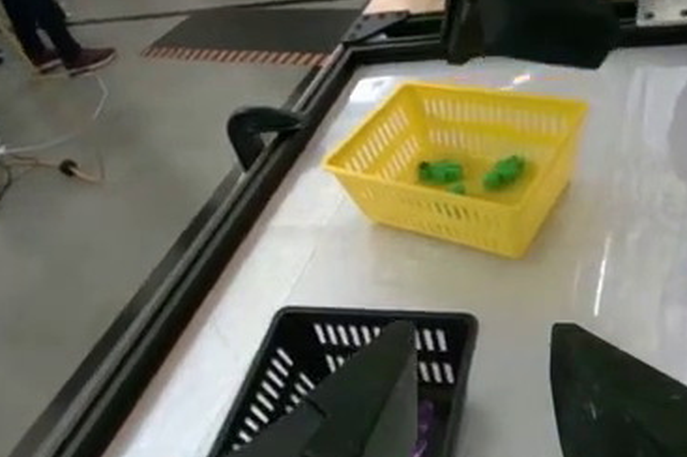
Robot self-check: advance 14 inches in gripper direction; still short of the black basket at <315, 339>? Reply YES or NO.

NO.

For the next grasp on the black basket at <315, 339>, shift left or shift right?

Left.

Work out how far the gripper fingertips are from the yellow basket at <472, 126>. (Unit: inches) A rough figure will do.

Approx. 14 inches.

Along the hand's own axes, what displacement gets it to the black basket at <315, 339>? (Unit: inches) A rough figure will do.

3 inches left, 4 inches down, 8 inches forward.

